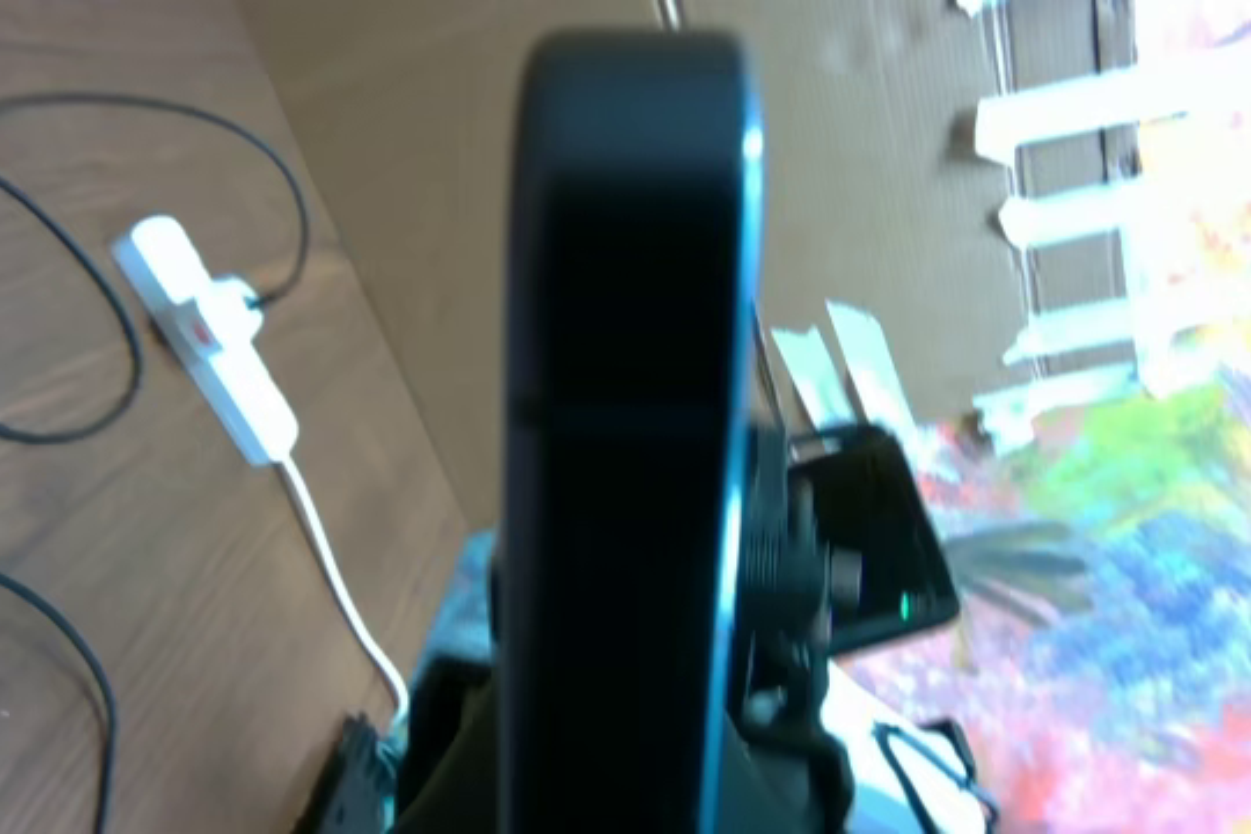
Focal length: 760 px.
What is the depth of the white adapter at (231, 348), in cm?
58.9
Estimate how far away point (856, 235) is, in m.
0.848
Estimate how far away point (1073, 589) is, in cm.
102.8
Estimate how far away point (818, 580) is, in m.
0.215
